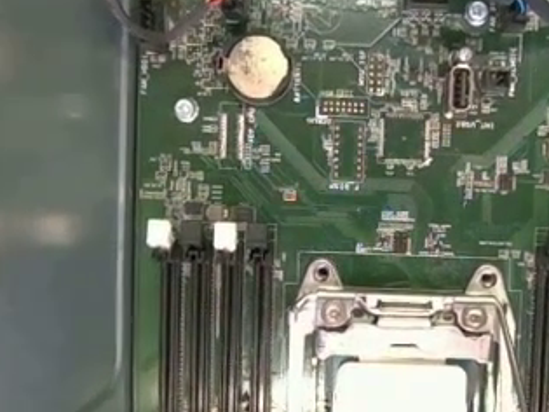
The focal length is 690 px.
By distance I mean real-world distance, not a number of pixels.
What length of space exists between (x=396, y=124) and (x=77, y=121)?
0.325 feet

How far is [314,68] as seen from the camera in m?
0.234

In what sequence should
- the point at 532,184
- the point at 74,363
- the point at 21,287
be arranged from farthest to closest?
the point at 532,184, the point at 74,363, the point at 21,287

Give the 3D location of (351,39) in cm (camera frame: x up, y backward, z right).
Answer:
(5.6, -23.2, 2.6)

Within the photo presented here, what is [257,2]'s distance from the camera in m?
0.237

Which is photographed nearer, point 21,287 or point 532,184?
point 21,287

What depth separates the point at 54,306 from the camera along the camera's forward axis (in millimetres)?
192

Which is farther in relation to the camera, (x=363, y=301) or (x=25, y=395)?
(x=363, y=301)

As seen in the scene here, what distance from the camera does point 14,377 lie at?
0.560 ft

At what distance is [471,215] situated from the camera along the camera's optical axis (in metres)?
0.228

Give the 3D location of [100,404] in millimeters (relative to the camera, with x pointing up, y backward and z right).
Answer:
(-62, -222, -54)

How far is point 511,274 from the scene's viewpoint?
0.741 feet

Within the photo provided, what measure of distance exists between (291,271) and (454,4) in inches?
4.14

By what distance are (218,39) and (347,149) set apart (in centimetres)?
5.6

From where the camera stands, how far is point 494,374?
22.3cm

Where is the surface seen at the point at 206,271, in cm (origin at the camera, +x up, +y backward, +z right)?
(-2.2, -23.5, -2.2)

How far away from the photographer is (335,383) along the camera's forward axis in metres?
0.229

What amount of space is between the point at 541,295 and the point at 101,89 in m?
0.155

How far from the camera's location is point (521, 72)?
0.225m

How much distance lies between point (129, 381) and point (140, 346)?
14mm

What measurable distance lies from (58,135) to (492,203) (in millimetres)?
135

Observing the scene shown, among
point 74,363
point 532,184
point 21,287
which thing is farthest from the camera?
point 532,184

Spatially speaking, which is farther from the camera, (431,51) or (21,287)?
(431,51)
